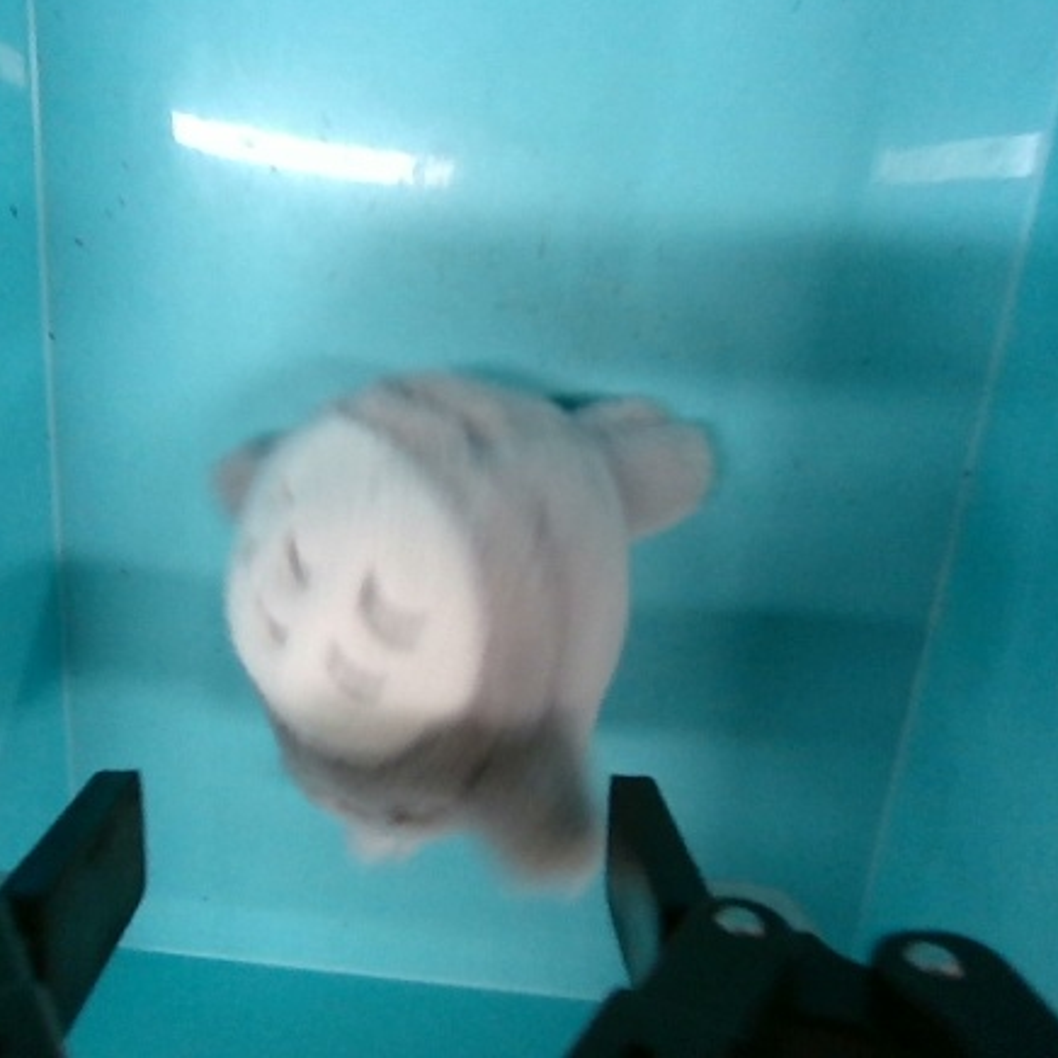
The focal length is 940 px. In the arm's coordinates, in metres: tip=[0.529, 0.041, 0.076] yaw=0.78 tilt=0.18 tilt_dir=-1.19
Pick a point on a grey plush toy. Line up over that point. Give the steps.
Grey plush toy: pixel (435, 619)
Going straight down, the gripper lands at: (377, 822)
Offset right in the image ≈ 0.011 m
Offset up in the image ≈ 0.041 m
Image right, in the arm's axes = (cos(yaw), sin(yaw)) = (cos(0.78), sin(0.78)) = (0.711, 0.703)
Image up, in the arm's axes = (-sin(yaw), cos(yaw)) = (-0.703, 0.711)
Move = offset right · image right + offset up · image up = 0.011 · (0.711, 0.703) + 0.041 · (-0.703, 0.711) = (-0.021, 0.037) m
Target = tip + move = (0.529, 0.041) + (-0.021, 0.037) = (0.508, 0.078) m
Length of the move = √((-0.021)² + 0.037²) = 0.043 m
Lined up before moving (within 0.02 m)? 0.043 ≥ 0.02, so no
